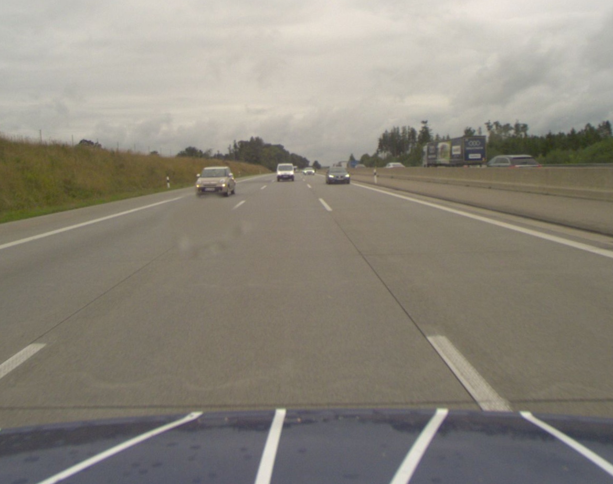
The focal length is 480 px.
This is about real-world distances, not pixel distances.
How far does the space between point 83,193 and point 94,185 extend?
255cm

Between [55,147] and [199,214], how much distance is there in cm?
2225

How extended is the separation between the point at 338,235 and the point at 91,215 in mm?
10651

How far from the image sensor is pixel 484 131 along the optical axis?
1928 inches

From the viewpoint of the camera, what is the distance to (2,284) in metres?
7.14

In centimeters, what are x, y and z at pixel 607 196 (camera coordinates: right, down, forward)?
(792, -127, 1309)

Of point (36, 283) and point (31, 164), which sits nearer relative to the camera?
point (36, 283)

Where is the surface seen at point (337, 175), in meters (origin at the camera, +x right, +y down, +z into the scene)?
(2.59, -5.90, 41.88)

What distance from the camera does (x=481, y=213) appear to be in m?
15.2

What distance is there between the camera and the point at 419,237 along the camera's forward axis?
1076cm

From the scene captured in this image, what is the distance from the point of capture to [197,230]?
41.2ft

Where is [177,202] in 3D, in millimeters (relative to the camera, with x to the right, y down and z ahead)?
(-6345, -1938, 22708)

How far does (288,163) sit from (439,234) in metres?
45.3

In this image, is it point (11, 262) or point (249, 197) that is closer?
point (11, 262)

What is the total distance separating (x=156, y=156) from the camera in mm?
56368

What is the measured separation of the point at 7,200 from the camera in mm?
21009

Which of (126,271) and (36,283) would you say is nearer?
(36,283)

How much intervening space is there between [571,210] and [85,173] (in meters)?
29.5

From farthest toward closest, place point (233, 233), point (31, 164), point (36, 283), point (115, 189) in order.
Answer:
1. point (115, 189)
2. point (31, 164)
3. point (233, 233)
4. point (36, 283)

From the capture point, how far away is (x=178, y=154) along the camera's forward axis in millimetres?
69203

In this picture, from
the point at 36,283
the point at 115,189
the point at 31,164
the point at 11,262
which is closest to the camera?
the point at 36,283

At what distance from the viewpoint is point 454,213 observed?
15083 mm

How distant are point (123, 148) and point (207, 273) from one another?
42.6m
